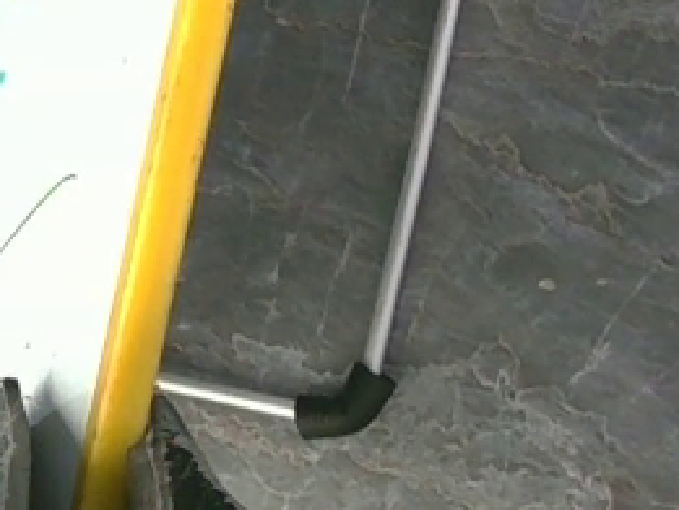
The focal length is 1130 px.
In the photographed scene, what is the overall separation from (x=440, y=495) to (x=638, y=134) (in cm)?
9.4

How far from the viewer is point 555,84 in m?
0.281

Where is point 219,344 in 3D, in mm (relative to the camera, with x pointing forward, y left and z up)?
(293, 32, -23)

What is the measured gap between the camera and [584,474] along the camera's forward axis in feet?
0.877

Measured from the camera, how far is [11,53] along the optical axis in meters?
0.188

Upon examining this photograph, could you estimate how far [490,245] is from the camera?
280 millimetres

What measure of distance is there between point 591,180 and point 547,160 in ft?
0.036

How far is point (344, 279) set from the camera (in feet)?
0.943

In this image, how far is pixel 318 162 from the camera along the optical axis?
0.961 feet

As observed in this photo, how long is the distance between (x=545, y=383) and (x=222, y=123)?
0.105m

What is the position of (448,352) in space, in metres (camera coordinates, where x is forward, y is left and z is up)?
(0.278, -0.024, -0.023)

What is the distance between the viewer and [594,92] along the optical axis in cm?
27.9

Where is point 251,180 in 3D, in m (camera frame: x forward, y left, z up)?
(0.297, 0.024, 0.019)

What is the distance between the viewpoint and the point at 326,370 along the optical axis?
28.5 cm

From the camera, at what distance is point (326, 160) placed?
11.52 inches

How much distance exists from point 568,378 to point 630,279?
2.6 cm
